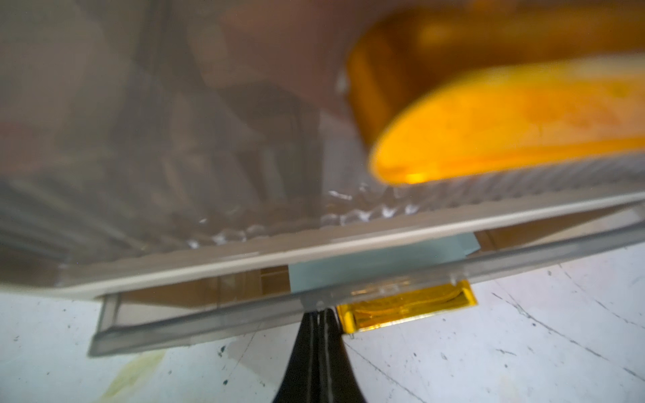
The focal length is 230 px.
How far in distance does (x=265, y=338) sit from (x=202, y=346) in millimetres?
33

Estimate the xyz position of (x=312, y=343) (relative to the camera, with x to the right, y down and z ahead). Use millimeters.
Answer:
(-2, 46, 76)

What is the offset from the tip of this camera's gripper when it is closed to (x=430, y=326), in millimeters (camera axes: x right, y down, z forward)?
(67, 22, 39)

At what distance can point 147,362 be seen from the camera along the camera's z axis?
0.383ft

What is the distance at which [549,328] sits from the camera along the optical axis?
0.138m

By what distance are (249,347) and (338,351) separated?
0.075m

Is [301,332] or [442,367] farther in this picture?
[442,367]

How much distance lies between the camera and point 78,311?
12.7cm

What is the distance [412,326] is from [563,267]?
12.0 cm

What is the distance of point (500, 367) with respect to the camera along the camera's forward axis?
126 millimetres

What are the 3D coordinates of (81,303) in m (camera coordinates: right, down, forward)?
(-0.136, 0.058, 0.130)

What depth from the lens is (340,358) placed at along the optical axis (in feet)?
0.227

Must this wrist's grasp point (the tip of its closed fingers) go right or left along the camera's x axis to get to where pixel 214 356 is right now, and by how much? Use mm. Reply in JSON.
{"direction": "left", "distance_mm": 55}

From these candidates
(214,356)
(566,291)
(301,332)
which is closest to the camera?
(301,332)

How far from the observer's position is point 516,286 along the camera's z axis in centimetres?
15.0

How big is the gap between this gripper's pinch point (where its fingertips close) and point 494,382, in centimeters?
10.8

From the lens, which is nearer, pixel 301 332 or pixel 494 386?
pixel 301 332

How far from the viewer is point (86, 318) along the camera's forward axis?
0.126 m

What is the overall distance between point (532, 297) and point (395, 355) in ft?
0.327

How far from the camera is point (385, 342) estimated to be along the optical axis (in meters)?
0.129

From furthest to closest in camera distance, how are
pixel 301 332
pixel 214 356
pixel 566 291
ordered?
1. pixel 566 291
2. pixel 214 356
3. pixel 301 332

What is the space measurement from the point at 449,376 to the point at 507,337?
0.146 feet

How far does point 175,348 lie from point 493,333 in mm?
181

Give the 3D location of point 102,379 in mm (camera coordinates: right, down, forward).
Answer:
(-108, 86, 113)

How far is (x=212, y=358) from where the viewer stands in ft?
0.393

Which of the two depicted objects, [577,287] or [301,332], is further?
[577,287]
